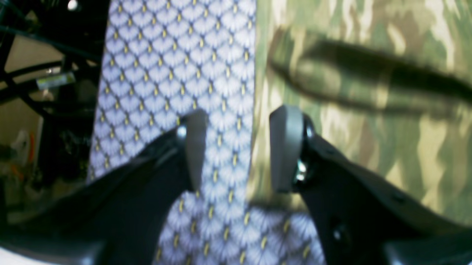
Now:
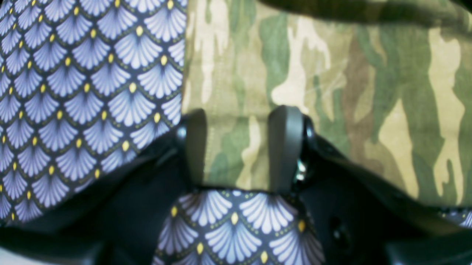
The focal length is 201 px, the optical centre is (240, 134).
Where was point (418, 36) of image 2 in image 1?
[414, 131]
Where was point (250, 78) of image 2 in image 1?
hidden
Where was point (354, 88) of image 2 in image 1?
[368, 160]
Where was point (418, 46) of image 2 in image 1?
[414, 137]
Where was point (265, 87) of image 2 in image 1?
hidden
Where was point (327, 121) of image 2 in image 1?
hidden
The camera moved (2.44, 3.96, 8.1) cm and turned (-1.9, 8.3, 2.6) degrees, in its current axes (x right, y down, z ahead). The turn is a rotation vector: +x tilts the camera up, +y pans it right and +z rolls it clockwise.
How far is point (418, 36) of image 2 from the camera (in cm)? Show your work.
Match in image 1: (414, 131)
Lens distortion: small
With the camera's turn undone = (414, 131) rotated by (1.9, -8.3, -2.6) degrees = (368, 118)
Parallax in y = 118 - 36 = 82 px
Pixels from centre = 118 - 134 = -16 px
Depth = (focal length · move down - pixels from centre · move ahead) / parallax = (201 · 3.96 - (-16) · 8.1) / 82 = (795.96 - (-129.6)) / 82 = 925.56 / 82 = 11.3 cm
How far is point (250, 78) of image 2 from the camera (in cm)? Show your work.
Match in image 1: hidden, so can't triangulate
Depth by eye ≈ 11.7 cm
